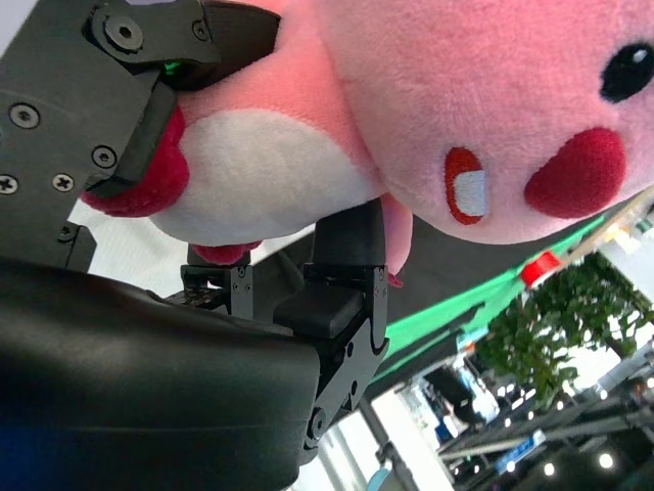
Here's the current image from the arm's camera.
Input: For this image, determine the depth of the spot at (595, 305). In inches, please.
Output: 139.6in, roughly.
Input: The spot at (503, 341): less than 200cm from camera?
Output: nope
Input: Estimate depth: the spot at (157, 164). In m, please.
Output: I'd estimate 0.077m.
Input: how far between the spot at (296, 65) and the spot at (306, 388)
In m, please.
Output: Estimated: 0.067m.
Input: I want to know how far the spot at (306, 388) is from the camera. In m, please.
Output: Somewhere near 0.081m.
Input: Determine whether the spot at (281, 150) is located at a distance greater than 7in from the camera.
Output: nope
